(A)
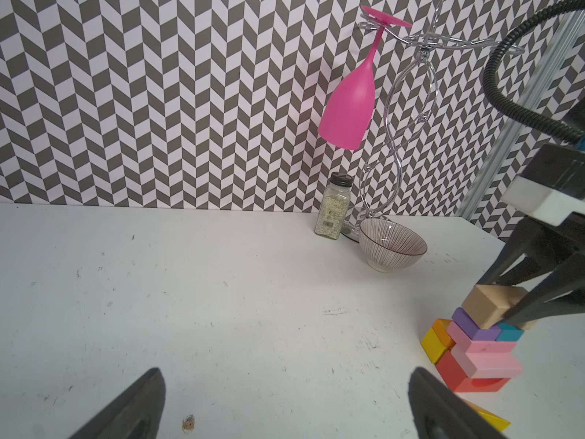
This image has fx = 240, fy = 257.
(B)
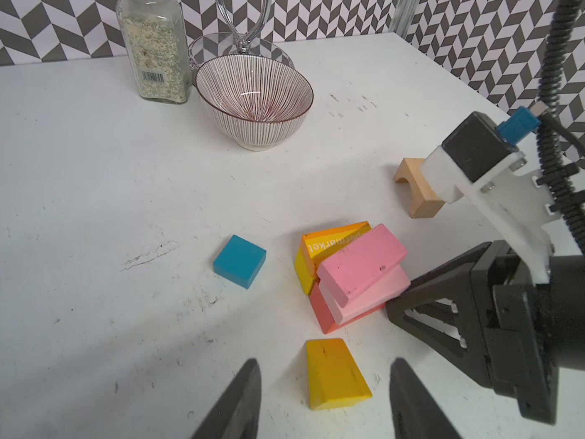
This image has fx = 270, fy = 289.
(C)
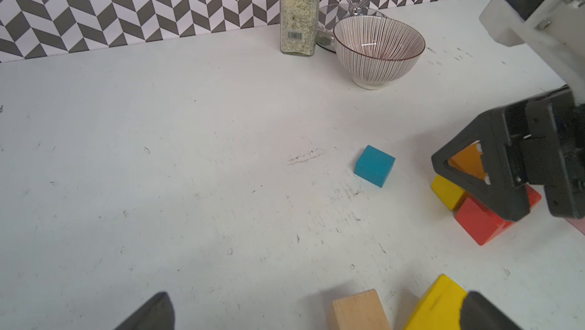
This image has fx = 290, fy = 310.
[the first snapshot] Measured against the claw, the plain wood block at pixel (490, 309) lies right.
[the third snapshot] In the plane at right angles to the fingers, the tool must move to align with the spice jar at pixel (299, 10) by 1.1 centimeters to the left and 6.2 centimeters up.
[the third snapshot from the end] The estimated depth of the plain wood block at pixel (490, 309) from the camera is 23.9 centimeters.
